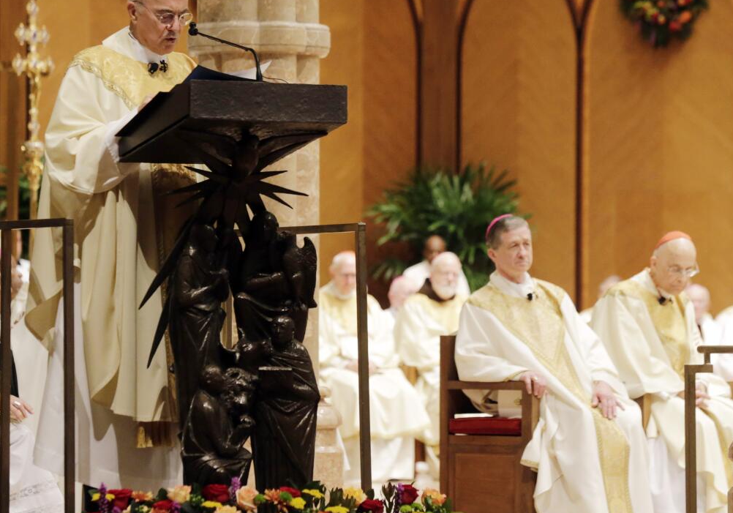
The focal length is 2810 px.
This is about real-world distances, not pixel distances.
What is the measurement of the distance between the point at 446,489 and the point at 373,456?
5.82 metres

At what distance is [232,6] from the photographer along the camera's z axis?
12.3 metres

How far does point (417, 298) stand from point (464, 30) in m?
6.11

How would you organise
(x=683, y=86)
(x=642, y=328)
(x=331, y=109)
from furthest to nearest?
(x=683, y=86) → (x=642, y=328) → (x=331, y=109)

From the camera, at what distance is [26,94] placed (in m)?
27.0

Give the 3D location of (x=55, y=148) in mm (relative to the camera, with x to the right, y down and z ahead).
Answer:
(-969, -335, 8756)

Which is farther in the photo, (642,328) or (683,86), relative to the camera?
(683,86)

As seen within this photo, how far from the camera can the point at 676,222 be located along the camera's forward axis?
26737mm

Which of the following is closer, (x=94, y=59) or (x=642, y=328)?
(x=94, y=59)

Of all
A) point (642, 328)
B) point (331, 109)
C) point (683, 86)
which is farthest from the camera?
point (683, 86)

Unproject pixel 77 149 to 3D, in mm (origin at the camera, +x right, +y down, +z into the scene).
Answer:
(-886, -327, 8614)

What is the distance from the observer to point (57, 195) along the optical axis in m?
8.93

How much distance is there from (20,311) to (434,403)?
6.17 metres

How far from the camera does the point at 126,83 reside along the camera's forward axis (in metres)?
9.00

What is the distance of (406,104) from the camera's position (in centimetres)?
2760

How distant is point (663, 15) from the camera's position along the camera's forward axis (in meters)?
26.2

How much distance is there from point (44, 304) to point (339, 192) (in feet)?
59.8

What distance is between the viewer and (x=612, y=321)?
1639 centimetres

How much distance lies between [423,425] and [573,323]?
194 inches

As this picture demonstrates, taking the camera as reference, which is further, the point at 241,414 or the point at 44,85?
the point at 44,85

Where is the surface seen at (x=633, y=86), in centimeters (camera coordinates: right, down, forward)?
(254, -162, 2679)

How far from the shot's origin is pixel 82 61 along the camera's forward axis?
902 cm

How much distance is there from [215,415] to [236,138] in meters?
0.79
